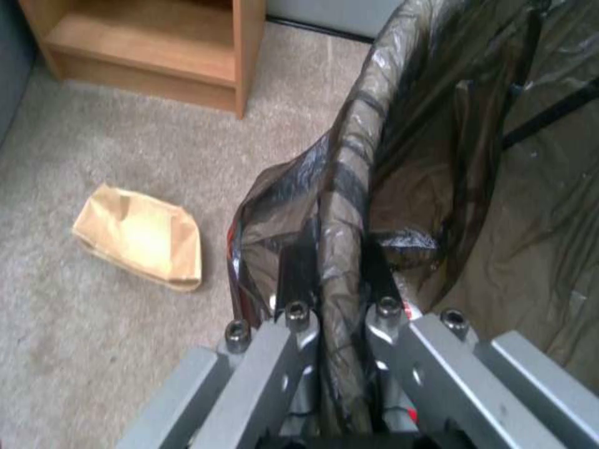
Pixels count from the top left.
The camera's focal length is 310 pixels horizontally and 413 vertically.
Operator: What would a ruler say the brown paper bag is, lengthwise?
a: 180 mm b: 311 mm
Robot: a
